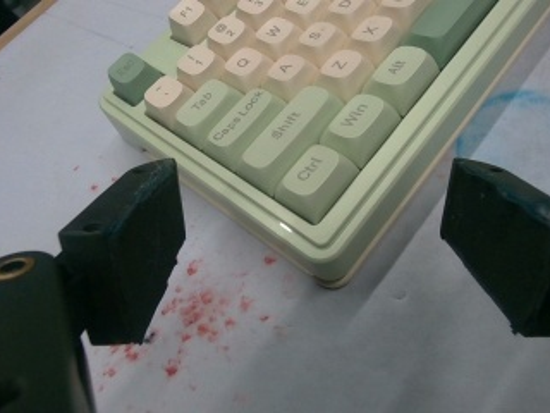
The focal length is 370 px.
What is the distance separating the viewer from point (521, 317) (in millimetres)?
83

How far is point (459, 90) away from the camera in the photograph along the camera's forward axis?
18.3cm

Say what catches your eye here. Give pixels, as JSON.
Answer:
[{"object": "Ctrl key", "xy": [311, 171]}]

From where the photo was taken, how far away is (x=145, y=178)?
9.4 cm

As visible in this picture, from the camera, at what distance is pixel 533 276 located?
0.262 ft

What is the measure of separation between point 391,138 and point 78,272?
147mm

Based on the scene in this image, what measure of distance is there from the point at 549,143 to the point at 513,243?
153 millimetres

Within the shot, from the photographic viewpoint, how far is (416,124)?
17.7 cm

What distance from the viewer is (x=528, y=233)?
0.265ft

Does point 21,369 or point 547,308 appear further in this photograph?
point 547,308

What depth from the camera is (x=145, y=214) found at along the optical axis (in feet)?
0.277

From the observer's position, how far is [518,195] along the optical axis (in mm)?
85

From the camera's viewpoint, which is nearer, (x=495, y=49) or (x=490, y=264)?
(x=490, y=264)

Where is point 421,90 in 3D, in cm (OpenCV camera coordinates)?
(7.5, -5.9, 18.6)

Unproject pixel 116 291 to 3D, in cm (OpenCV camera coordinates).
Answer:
(-3.1, 1.7, 7.4)

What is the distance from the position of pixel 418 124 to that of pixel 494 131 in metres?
0.066

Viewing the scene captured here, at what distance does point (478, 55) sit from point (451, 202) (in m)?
0.119

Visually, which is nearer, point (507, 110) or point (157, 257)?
point (157, 257)
